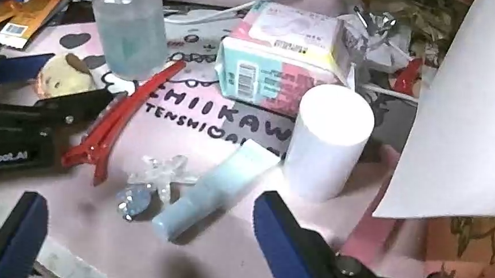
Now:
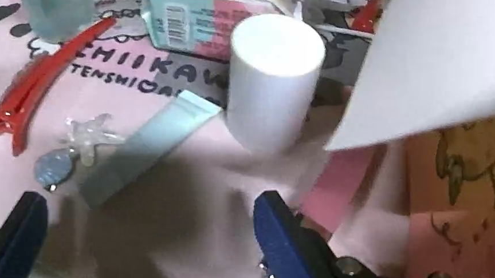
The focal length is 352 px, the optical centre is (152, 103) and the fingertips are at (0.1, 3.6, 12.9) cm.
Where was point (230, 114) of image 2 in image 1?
[287, 164]
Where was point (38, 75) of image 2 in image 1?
[119, 114]
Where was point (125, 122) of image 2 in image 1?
[198, 165]
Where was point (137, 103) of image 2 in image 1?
[207, 147]
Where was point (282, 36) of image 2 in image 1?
[340, 108]
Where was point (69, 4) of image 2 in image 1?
[147, 47]
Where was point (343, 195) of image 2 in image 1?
[375, 242]
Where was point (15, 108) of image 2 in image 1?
[98, 143]
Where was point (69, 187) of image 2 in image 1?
[145, 219]
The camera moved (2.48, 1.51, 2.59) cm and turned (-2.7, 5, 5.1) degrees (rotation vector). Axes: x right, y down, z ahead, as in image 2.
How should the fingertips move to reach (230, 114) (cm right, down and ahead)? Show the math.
In image 1: (287, 164)
Lens distortion: too large to triangulate
Depth ≈ 16.1 cm
Right of the camera = (x - centre x) × depth / focal length = (230 - 152) × 16.1 / 352 = 3.6 cm
Down from the camera = (y - centre y) × depth / focal length = (114 - 103) × 16.1 / 352 = 0.5 cm
Offset = (right, down, depth) - fingertips = (3.6, 0.5, 16.1) - (0.1, 3.6, 12.9) = (3.5, -3.1, 3.2) cm
Between the fingers? no
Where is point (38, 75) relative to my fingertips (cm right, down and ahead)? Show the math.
In image 1: (119, 114)
Lens distortion: too large to triangulate
Depth ≈ 19.2 cm
Right of the camera ≈ -6.4 cm
Down from the camera ≈ -1.6 cm
Offset = (right, down, depth) - fingertips = (-6.4, -1.6, 19.2) - (0.1, 3.6, 12.9) = (-6.5, -5.2, 6.3) cm
Between the fingers? no
